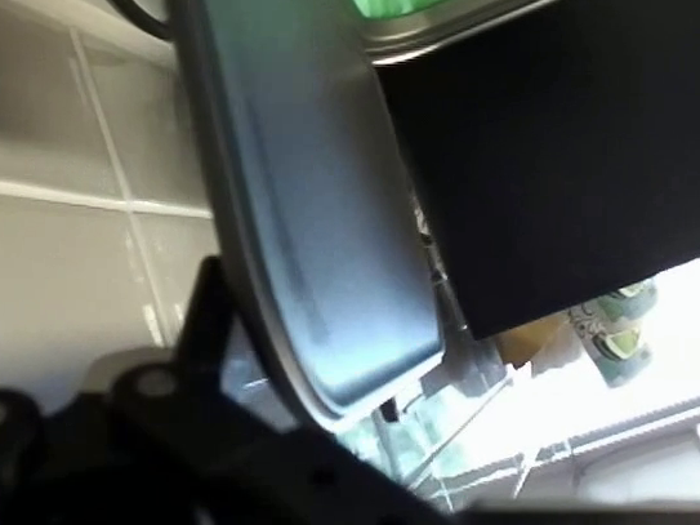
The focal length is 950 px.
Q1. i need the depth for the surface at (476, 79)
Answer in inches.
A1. ~18.2 inches

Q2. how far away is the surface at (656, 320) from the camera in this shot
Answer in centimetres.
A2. ~94.2 centimetres

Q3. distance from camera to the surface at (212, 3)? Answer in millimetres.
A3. ~145 millimetres

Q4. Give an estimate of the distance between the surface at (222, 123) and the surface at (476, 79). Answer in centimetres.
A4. ~34.0 centimetres

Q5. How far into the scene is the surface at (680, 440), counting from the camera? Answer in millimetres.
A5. ~1525 millimetres

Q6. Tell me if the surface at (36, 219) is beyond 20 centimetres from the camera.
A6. yep

